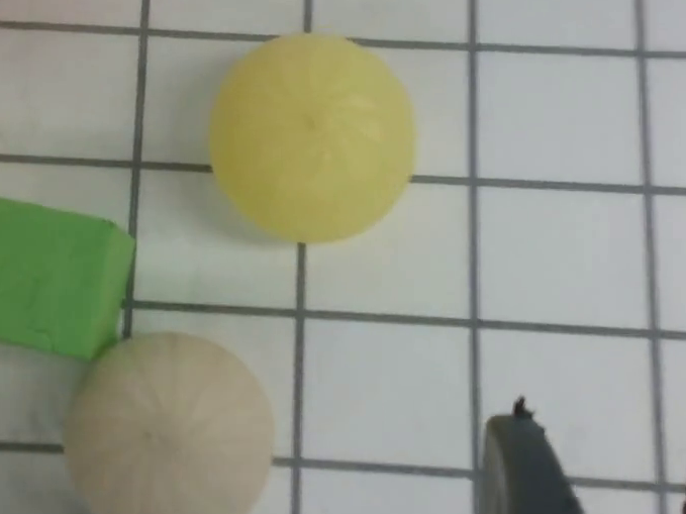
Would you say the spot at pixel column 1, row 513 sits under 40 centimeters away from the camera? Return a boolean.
True
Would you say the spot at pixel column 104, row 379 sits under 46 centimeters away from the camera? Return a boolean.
True
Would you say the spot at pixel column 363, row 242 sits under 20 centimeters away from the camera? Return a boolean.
False
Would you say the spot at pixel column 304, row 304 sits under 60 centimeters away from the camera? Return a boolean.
True
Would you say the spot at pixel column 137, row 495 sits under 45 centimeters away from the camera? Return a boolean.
True
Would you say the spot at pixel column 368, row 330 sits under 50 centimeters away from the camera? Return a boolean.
True
